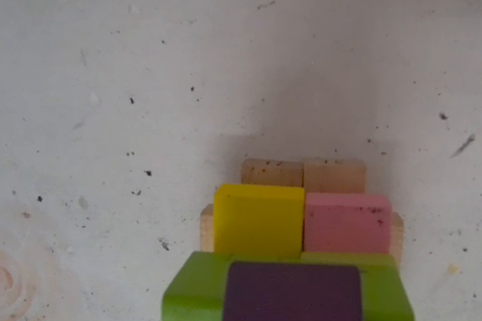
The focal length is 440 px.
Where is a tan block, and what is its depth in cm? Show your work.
Position in the image: (327, 176)
Endpoints: (303, 175), (365, 176)
Size in the image = √((365 − 303)² + (176 − 175)²) = 62 px
Real size ≈ 2.4 cm
Distance = focal length × real size ÷ size in the image = 440 × 2.4 ÷ 62 = 17.0 cm
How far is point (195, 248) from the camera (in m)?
0.20
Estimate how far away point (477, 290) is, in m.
0.19
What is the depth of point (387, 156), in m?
0.18
